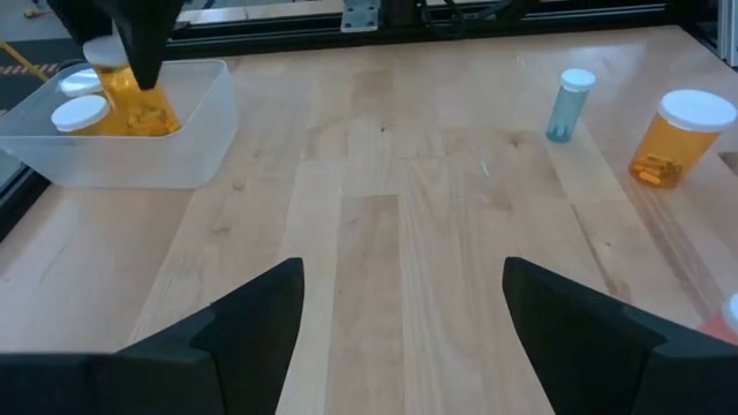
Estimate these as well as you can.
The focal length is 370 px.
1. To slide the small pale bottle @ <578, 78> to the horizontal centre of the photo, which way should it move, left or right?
left
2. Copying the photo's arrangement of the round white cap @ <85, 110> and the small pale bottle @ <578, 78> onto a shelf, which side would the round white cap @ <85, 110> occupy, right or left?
left
